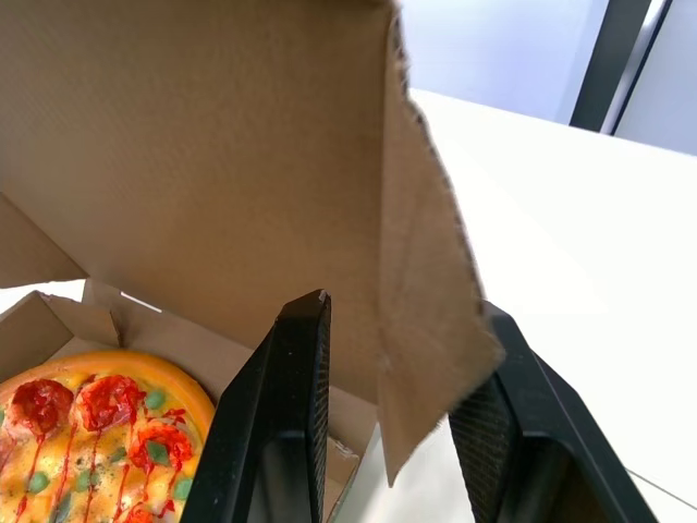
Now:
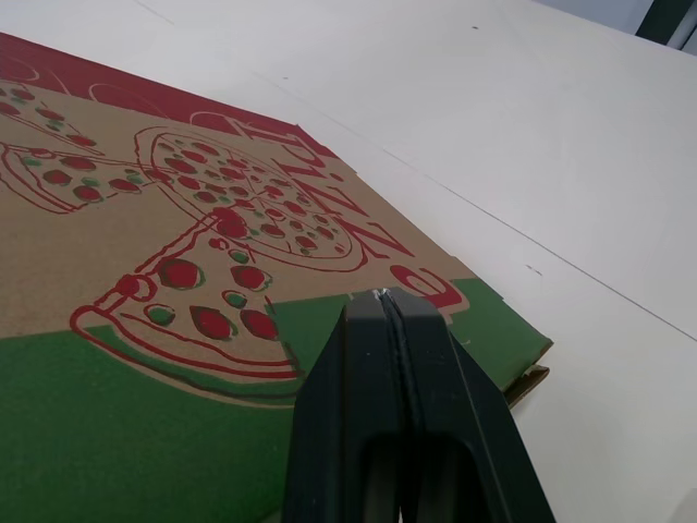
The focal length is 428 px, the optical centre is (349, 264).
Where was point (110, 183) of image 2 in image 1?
out of view
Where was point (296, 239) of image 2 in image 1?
out of view
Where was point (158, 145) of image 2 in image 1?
out of view
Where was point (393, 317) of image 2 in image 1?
on the gripper
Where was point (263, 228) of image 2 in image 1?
out of view
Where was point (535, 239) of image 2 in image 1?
hidden
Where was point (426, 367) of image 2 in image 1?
on the gripper
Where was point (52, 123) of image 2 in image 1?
out of view
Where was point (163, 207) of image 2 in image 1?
out of view
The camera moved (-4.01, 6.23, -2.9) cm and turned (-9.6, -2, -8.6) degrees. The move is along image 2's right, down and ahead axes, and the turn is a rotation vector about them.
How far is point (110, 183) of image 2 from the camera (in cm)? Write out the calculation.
In image 1: out of view, so can't triangulate
Estimated depth ≈ 12.9 cm
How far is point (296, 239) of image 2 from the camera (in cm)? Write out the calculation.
In image 1: out of view, so can't triangulate
Estimated depth ≈ 15.4 cm
